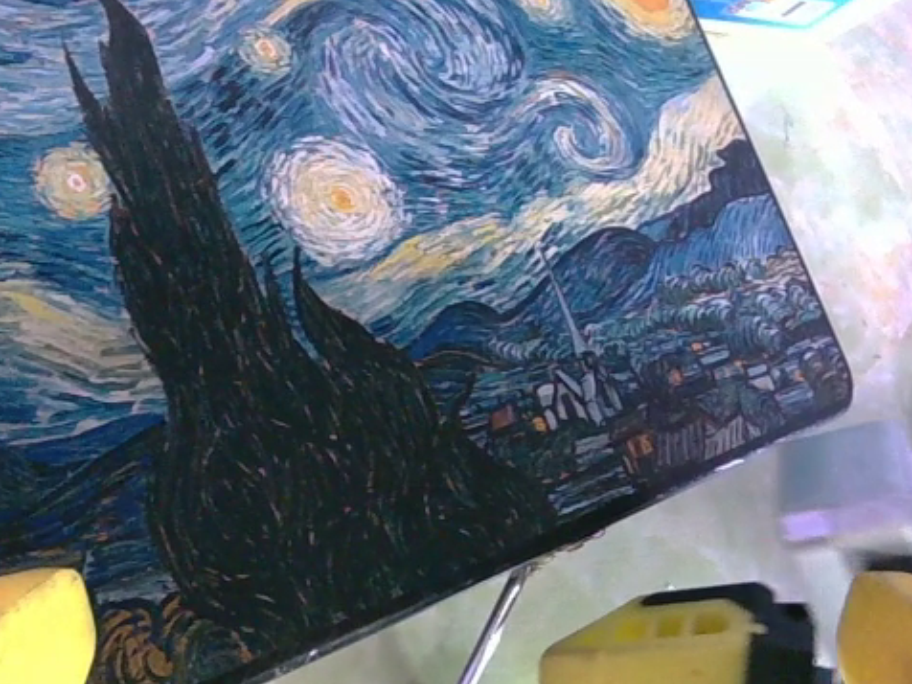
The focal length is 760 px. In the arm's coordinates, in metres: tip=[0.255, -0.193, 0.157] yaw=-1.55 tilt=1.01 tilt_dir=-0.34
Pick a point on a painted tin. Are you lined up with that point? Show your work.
Painted tin: pixel (320, 251)
Spot straight below the gripper: (314, 588)
Error right in the picture ≈ -0.007 m
Error up in the picture ≈ 0.069 m
Picture right, in the arm's axes = (cos(yaw), sin(yaw)) = (cos(-1.55), sin(-1.55)) = (0.021, -1.000)
Picture up, in the arm's axes = (-sin(yaw), cos(yaw)) = (1.000, 0.021)
Move = error right * picture right + error up * picture up = -0.007 * (0.021, -1.000) + 0.069 * (1.000, 0.021) = (0.069, 0.008) m
Target = tip + move = (0.255, -0.193) + (0.069, 0.008) = (0.324, -0.185) m
Length of the move = sqrt(0.069^2 + 0.008^2) = 0.069 m
Lined up (within 0.02 m)? 0.069 >= 0.02, so no
